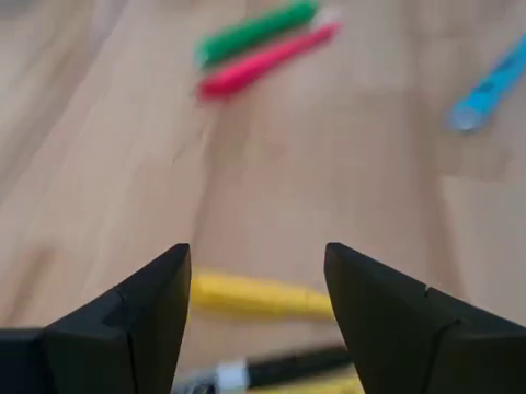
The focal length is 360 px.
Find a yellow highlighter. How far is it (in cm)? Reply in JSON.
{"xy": [224, 293], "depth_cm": 17.2}
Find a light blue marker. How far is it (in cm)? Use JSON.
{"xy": [470, 114], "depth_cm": 22.3}
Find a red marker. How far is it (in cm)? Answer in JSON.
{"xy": [231, 78], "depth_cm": 25.3}
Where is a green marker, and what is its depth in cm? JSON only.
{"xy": [239, 37], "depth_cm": 27.5}
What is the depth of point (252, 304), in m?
0.171
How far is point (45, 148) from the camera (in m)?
0.232
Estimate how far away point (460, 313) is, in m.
0.063
